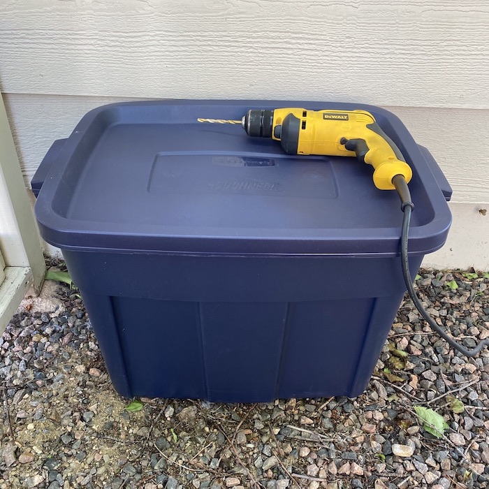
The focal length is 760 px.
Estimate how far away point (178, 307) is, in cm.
110.8
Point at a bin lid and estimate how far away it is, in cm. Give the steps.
Position in the image: (225, 187)
Opposite edges: (46, 176), (446, 204)
Apparent size = sqrt((446 - 46)^2 + (204 - 176)^2) = 401 px
Actual size: about 57.2 cm
Depth = focal length * actual size / apparent size = 760 * 57.2 / 401 = 108.4 cm
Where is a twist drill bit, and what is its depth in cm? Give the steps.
Position in the image: (218, 121)
Opposite edges: (197, 120), (240, 122)
Apparent size = sqrt((240 - 197)^2 + (122 - 120)^2) = 43 px
Actual size: about 7.0 cm
Depth = focal length * actual size / apparent size = 760 * 7.0 / 43 = 123.7 cm
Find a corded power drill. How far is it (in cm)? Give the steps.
Position in the image: (332, 137)
Opposite edges: (247, 112), (409, 167)
Apparent size = sqrt((409 - 247)^2 + (167 - 112)^2) = 171 px
Actual size: about 25.4 cm
Depth = focal length * actual size / apparent size = 760 * 25.4 / 171 = 112.9 cm
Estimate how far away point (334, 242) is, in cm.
99.7
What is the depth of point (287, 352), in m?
1.18
